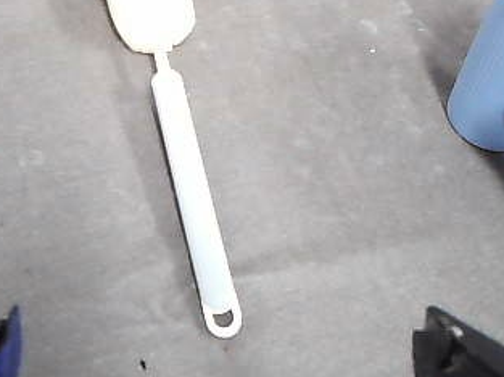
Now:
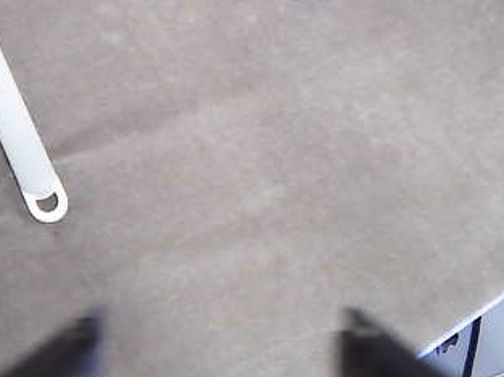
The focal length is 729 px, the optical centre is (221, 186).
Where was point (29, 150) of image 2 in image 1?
[214, 265]
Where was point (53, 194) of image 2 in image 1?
[229, 310]
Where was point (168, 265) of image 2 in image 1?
out of view
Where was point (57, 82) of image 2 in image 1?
[247, 205]
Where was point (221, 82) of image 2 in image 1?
[402, 227]
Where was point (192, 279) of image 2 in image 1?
out of view
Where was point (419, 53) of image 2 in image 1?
out of view
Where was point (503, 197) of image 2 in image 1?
out of view
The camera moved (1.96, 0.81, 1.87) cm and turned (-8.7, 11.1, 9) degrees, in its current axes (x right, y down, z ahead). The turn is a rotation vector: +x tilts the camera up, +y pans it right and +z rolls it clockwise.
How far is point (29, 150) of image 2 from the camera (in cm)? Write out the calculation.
Same point in image 1: (214, 265)
Lens distortion: small
Corrected for the turn = (214, 265) rotated by (8.7, -11.1, -9) degrees = (75, 166)
Disparity in x = 75 - 29 = 46 px
Pixels from centre = 75 - 221 = -146 px
Depth = (focal length · move right - pixels from centre · move ahead) / disparity = (729 · 1.96 - (-146) · 1.87) / 46 = (1428.84 - (-273.02)) / 46 = 1701.86 / 46 = 37.0 cm
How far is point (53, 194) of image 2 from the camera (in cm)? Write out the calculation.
Same point in image 1: (229, 310)
Lens distortion: small
Corrected for the turn = (229, 310) rotated by (8.7, -11.1, -9) degrees = (98, 208)
Disparity in x = 98 - 53 = 45 px
Pixels from centre = 98 - 221 = -123 px
Depth = (focal length · move right - pixels from centre · move ahead) / disparity = (729 · 1.96 - (-123) · 1.87) / 45 = (1428.84 - (-230.01)) / 45 = 1658.85 / 45 = 36.9 cm
